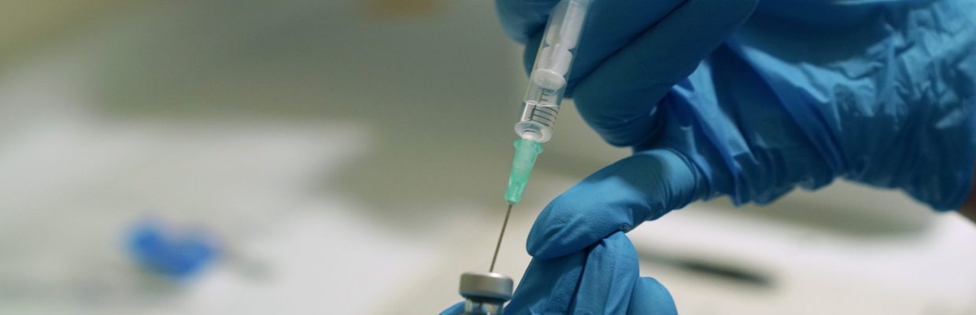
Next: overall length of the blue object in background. Estimated 1.3 inches.
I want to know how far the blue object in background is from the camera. It's about 14.1 inches away.
